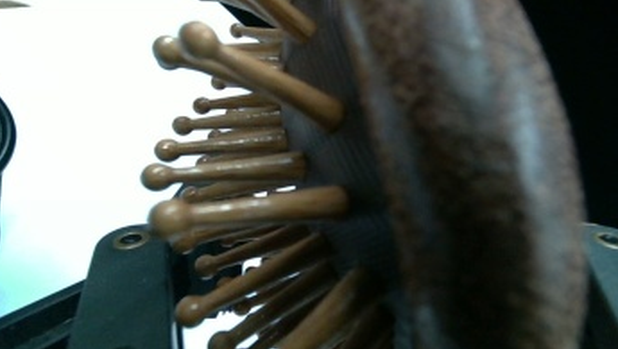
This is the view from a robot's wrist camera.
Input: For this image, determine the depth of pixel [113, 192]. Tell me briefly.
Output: Measured from the camera, pixel [113, 192] is 29.8 centimeters away.
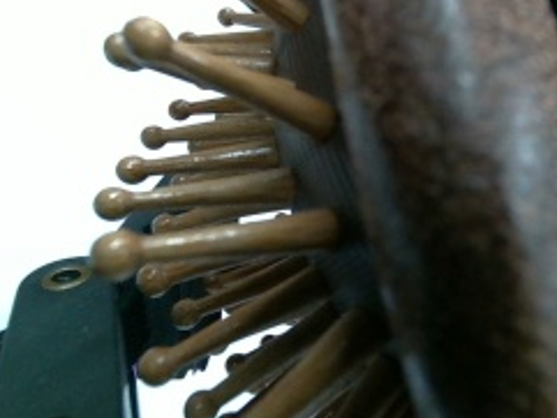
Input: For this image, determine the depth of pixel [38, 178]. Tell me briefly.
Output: Measured from the camera, pixel [38, 178] is 31.7 centimeters away.
